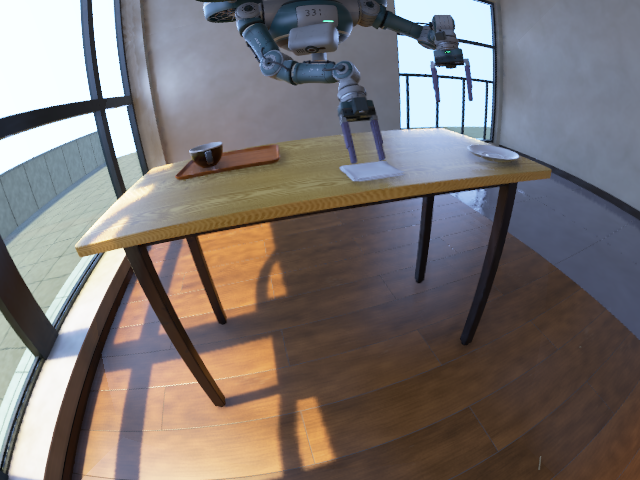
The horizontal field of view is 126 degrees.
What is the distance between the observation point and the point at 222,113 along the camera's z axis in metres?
2.827

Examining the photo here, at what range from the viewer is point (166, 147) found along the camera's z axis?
9.343 ft

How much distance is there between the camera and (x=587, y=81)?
1895mm

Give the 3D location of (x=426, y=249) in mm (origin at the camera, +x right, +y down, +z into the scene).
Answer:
(501, 45, 1309)

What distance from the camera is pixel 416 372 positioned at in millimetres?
975

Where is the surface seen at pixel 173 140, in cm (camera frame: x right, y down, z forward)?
(-162.9, -110.6, 283.2)

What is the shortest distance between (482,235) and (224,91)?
2.788 m

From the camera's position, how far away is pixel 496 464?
59.9 centimetres

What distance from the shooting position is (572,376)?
0.772m

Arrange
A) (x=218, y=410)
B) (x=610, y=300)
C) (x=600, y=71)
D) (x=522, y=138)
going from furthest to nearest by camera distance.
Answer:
(x=522, y=138), (x=600, y=71), (x=610, y=300), (x=218, y=410)

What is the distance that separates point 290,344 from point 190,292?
2.305ft

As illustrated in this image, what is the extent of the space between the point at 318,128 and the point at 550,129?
2.964m

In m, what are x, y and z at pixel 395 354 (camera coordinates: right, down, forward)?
(0.298, 0.451, 1.062)

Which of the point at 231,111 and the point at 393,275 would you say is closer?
the point at 393,275

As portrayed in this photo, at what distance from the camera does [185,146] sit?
2.900 m

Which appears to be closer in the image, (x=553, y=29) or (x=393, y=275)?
(x=393, y=275)

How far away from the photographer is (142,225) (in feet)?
1.653

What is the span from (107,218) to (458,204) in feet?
7.550

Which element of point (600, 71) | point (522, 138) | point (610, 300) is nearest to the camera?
point (610, 300)

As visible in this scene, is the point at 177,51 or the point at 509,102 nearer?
the point at 177,51

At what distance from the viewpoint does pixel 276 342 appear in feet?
3.844

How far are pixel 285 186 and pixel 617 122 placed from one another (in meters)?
3.519

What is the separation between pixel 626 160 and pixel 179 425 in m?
4.054
